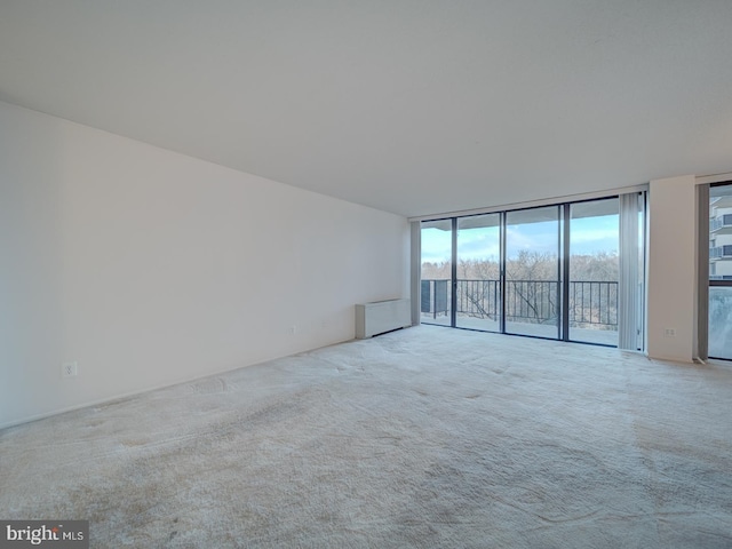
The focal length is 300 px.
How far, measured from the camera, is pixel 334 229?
197 inches

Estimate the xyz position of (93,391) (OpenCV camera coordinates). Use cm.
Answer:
(-237, 102, 264)

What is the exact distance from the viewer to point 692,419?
2.40 meters

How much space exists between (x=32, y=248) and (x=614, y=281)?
718cm

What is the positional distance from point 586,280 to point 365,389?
15.1 ft

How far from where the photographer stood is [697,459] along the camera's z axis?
6.21 ft

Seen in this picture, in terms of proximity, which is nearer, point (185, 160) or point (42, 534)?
point (42, 534)

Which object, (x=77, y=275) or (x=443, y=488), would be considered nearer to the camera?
(x=443, y=488)

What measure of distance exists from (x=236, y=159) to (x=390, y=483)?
333 centimetres

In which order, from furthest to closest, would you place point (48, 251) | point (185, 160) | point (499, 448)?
1. point (185, 160)
2. point (48, 251)
3. point (499, 448)

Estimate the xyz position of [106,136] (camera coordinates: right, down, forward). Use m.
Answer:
(-2.29, -1.22, 2.70)

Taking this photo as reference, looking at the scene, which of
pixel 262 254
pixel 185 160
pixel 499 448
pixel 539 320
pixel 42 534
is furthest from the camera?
pixel 539 320

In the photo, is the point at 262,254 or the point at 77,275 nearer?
the point at 77,275

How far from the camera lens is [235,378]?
131 inches

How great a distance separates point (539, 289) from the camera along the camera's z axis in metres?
5.66

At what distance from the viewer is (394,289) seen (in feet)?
21.0

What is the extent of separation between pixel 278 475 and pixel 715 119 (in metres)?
4.13

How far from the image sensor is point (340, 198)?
16.6 ft

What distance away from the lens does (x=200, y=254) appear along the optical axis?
10.9ft

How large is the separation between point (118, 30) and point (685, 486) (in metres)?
3.85

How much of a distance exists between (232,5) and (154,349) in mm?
2928

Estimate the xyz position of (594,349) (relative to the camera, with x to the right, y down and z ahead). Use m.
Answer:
(3.39, 1.11, 4.52)

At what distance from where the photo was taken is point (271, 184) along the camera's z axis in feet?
13.4
